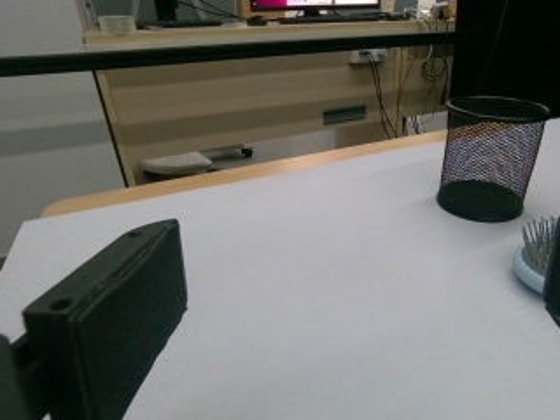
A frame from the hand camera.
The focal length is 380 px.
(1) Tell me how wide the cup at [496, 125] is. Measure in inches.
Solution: 2.9 inches
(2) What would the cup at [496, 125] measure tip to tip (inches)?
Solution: 4.9 inches
